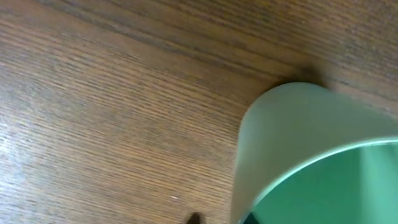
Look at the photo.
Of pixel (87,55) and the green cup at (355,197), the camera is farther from pixel (87,55).
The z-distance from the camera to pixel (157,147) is 0.162 meters.
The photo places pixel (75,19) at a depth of 0.140 meters.
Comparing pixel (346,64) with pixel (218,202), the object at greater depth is pixel (218,202).
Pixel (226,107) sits 0.151 meters from the camera.
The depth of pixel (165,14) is 0.137 meters.
